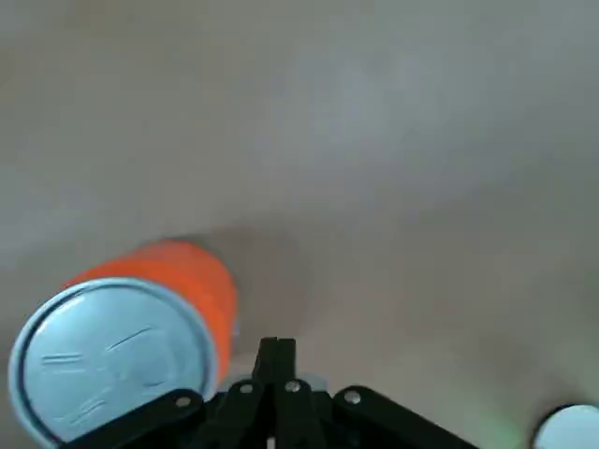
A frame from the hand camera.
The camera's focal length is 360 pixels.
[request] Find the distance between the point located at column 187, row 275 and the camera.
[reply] 36.8 centimetres.
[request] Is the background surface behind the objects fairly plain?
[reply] Yes, it is a plain, blurry surface without any bold pattern.
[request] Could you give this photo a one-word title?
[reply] Gripper
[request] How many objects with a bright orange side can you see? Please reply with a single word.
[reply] One
